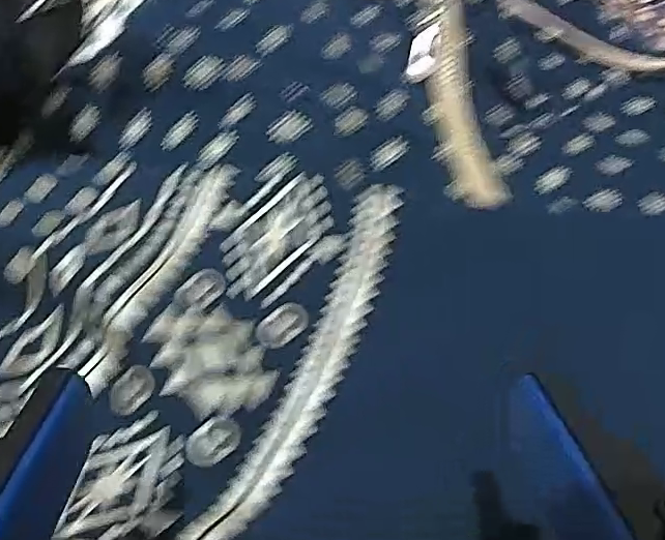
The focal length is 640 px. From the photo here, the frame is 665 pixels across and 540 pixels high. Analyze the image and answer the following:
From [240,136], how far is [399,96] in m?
0.08

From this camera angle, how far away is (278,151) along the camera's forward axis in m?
0.25

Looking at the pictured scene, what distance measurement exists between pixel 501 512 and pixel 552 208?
0.13 m

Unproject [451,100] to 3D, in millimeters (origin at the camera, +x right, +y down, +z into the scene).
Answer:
(57, -80, 293)

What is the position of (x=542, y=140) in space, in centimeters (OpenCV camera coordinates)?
(10.1, -6.0, 28.8)

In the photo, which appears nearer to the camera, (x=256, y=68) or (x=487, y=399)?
(x=487, y=399)

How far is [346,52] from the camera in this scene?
0.28 m

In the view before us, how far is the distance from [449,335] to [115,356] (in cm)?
10.9

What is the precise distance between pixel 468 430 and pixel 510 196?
113 mm

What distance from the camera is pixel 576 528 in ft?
0.27

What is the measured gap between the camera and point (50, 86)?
26.1cm

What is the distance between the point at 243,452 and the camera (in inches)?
7.27

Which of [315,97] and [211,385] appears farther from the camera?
[315,97]

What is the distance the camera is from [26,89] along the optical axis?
0.25 meters

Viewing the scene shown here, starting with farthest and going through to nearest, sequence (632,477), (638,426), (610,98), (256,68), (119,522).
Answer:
(610,98)
(256,68)
(638,426)
(119,522)
(632,477)

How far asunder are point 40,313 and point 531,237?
0.602 feet

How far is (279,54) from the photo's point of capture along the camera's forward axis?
266 mm

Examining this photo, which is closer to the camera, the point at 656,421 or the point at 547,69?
the point at 656,421

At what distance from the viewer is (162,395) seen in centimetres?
18.4

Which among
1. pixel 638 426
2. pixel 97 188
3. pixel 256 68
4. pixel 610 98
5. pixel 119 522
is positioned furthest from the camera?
pixel 610 98

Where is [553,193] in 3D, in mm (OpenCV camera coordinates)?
(97, -32, 266)

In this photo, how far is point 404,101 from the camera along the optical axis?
28.4 centimetres

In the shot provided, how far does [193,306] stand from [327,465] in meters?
0.07
